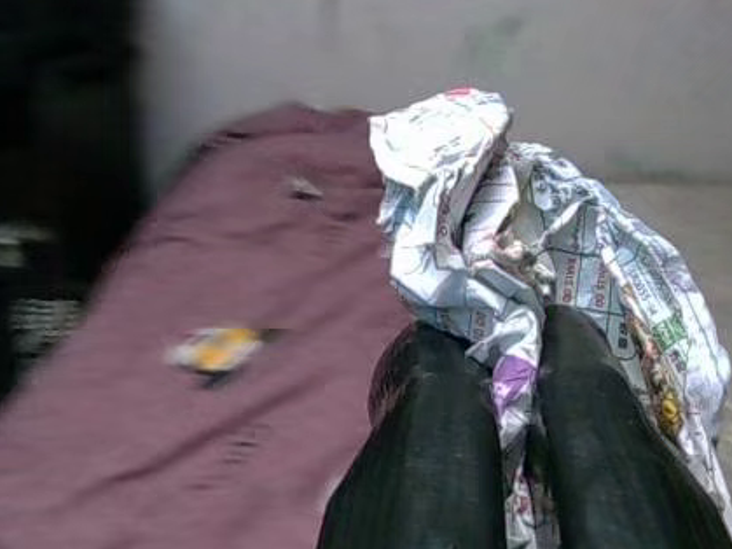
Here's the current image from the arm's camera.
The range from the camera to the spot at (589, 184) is 12 cm.
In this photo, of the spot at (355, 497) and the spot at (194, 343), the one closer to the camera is the spot at (355, 497).
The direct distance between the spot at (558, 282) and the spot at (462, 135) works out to 3 cm.
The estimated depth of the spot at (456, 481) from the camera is 6 cm.
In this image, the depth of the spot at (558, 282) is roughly 11 cm.
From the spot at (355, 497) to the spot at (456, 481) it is 1 cm.
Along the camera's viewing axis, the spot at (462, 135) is 10 cm out.
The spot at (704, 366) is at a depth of 11 cm.
